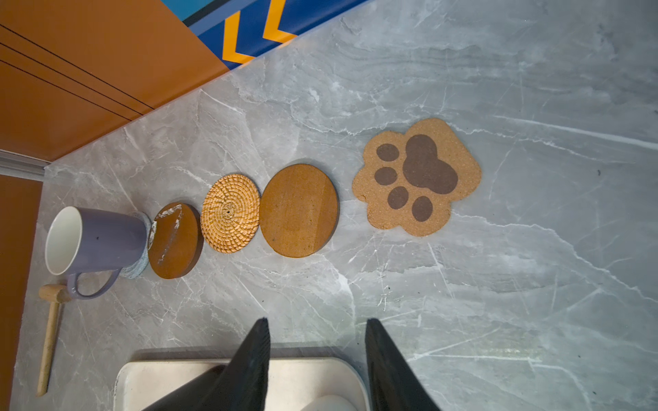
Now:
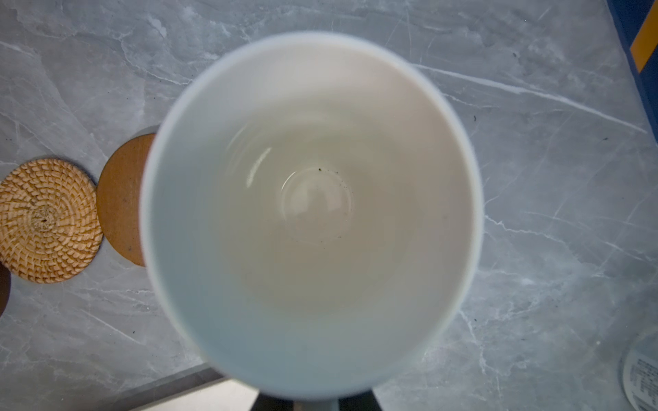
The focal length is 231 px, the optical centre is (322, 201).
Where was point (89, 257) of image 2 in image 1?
[248, 240]
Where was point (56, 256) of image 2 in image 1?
[230, 236]
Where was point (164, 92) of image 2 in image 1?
[311, 137]
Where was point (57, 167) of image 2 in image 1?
[241, 180]
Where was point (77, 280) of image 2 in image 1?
[236, 255]
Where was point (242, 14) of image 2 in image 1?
[373, 85]
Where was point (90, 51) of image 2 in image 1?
[272, 110]
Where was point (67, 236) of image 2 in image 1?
[238, 224]
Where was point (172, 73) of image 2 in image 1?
[318, 125]
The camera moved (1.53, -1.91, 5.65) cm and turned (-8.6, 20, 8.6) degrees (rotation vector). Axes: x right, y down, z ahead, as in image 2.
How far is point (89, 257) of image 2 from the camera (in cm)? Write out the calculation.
In image 1: (248, 240)
Lens distortion: small
Corrected for the turn = (248, 240) rotated by (8.6, -20, -8.6) degrees = (152, 228)
Shift in x = 152 − 89 = 63 px
Pixels from centre = 152 − 322 = -170 px
Depth = (focal length × move right − pixels from centre × move ahead) / shift = (231 × 1.53 − (-170) × 5.65) / 63 = (353.43 − (-960.5)) / 63 = 1313.93 / 63 = 20.9 cm
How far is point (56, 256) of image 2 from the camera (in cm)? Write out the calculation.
In image 1: (230, 236)
Lens distortion: small
Corrected for the turn = (230, 236) rotated by (8.6, -20, -8.6) degrees = (125, 228)
Shift in x = 125 − 56 = 69 px
Pixels from centre = 125 − 322 = -197 px
Depth = (focal length × move right − pixels from centre × move ahead) / shift = (231 × 1.53 − (-197) × 5.65) / 69 = (353.43 − (-1113.05)) / 69 = 1466.48 / 69 = 21.3 cm
